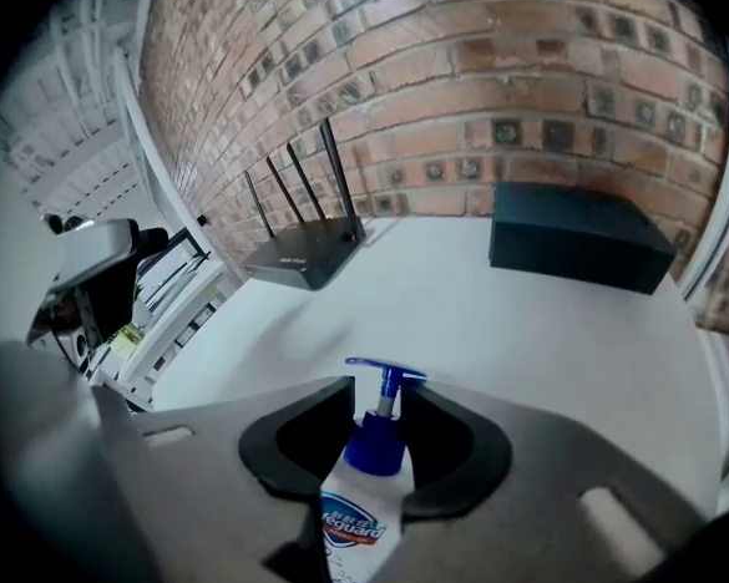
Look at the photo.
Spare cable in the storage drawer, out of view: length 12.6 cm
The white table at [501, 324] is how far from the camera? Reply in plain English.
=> Roughly 160 mm from the viewpoint.
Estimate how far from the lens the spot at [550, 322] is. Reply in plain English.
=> Depth: 138 mm.
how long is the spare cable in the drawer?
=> 12.6 cm
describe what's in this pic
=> A gripper holds a white pump bottle with a blue top in front of a white table with a black four-antenna router and a dark box against a brick wall.
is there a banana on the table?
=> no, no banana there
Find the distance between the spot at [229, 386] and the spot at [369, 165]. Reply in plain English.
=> About 456 mm, straight-line.
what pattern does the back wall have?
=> brick pattern
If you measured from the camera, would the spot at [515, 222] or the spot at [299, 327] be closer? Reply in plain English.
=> The nearer one is the spot at [515, 222].
